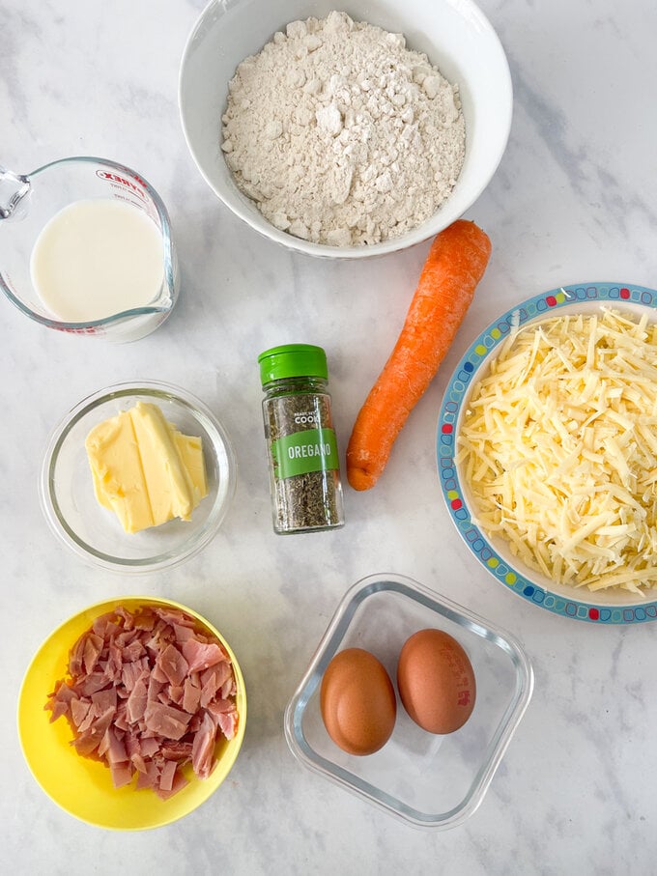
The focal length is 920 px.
In real life, the oregano spice jar at [300, 440] is about 10 centimetres long.
The camera depth at the block of butter at [146, 467] is 52 centimetres.
From the image, the width of the small glass bowl at [413, 750] is estimated at 15 centimetres.
The longest side of the orange carrot at [418, 347] is approximately 17 centimetres.
Edge to edge, the oregano spice jar at [300, 440] spans 4 centimetres.
The camera sees the orange carrot at [418, 347] at a depth of 54 centimetres.
Measured across, the block of butter at [146, 467] comes to 6 centimetres.
Straight-line distance, the orange carrot at [418, 347] to the oregano spice jar at [300, 440]: 9 centimetres.
